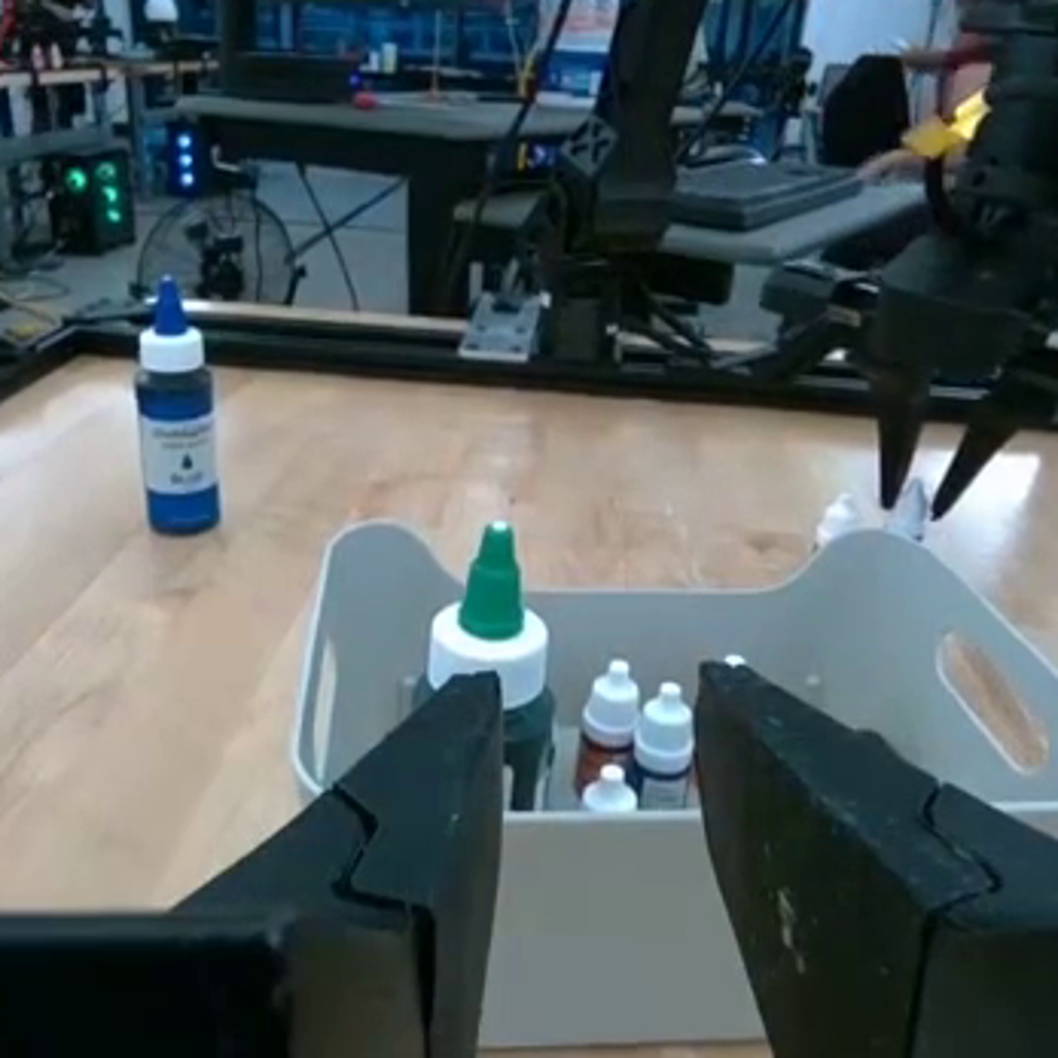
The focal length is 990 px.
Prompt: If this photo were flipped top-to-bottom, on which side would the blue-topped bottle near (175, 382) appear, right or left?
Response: Left.

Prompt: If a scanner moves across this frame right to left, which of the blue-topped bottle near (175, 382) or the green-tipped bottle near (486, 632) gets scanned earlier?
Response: The green-tipped bottle.

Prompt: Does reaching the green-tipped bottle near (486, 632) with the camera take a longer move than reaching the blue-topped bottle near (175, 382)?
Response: No.

